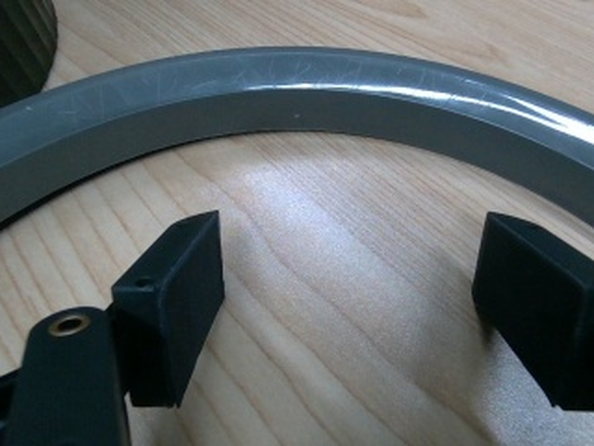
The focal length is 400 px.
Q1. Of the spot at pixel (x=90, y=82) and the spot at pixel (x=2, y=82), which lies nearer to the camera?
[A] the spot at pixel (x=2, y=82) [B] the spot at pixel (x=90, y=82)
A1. B

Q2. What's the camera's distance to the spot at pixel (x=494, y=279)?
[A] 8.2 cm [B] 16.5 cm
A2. A

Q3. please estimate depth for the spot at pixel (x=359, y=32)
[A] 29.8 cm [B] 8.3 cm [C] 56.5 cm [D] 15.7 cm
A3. D

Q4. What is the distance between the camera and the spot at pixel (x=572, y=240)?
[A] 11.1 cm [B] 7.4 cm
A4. A

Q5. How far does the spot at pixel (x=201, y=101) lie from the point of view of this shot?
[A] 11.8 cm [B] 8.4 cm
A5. A

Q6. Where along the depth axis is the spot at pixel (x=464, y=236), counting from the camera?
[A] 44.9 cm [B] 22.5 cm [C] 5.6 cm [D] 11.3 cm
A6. D

